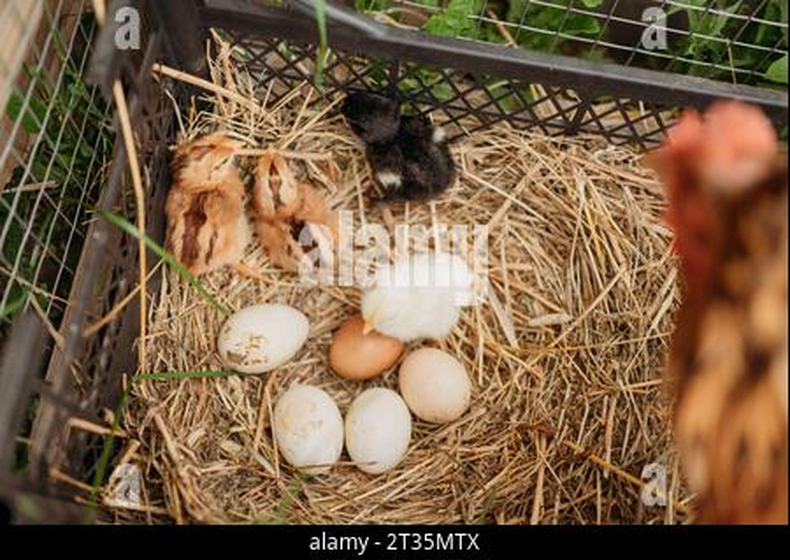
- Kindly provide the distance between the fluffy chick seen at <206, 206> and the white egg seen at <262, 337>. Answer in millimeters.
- 92 mm
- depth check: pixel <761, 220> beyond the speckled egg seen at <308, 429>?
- no
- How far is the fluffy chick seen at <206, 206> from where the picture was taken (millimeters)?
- 907 mm
